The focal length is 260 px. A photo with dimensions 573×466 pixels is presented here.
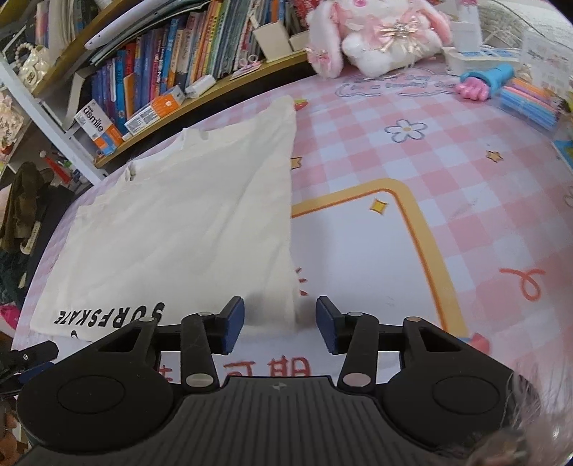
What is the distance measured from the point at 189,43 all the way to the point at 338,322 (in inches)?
23.41

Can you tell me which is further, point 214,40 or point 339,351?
point 214,40

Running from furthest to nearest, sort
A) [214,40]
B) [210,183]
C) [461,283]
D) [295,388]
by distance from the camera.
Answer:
[214,40] > [210,183] > [461,283] > [295,388]

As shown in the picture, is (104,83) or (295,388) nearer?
(295,388)

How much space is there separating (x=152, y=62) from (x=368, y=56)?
1.466 feet

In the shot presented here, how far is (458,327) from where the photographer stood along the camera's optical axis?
4.84 inches

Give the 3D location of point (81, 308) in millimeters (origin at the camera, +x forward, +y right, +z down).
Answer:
(281, -263, 95)

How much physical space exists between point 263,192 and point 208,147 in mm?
194

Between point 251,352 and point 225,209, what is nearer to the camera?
point 251,352

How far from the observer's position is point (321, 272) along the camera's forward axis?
0.607 feet

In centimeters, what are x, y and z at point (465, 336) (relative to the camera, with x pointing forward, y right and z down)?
(11.8, 10.9, 5.7)

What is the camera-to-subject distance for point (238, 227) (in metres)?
0.207

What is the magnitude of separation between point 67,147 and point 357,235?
2.354ft

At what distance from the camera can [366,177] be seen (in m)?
0.219

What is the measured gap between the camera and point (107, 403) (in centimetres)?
4.1

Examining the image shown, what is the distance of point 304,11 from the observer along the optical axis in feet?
1.201

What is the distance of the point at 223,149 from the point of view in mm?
340

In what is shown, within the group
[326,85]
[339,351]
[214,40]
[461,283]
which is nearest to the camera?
[339,351]

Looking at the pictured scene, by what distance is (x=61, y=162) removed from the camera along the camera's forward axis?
594mm

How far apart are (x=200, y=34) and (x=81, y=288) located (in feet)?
1.707

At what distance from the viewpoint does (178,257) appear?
9.71 inches

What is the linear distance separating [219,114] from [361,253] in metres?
0.406

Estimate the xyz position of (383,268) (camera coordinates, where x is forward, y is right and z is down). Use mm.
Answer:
(167, 71, 20)
